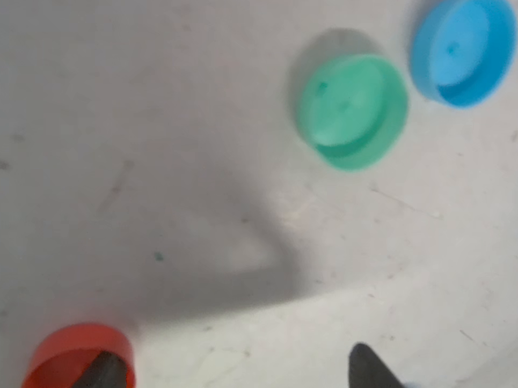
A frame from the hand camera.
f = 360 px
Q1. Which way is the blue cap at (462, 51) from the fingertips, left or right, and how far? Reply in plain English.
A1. Estimate: 2.3 in right.

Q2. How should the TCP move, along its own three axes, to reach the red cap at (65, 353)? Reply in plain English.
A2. That's 1.7 in left, 0.3 in up and 0.1 in back.

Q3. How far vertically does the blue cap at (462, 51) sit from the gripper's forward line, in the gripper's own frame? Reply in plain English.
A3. Moving 2.7 in up aligns it.

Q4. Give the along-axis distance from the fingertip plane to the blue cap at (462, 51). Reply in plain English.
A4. Roughly 1.4 in.

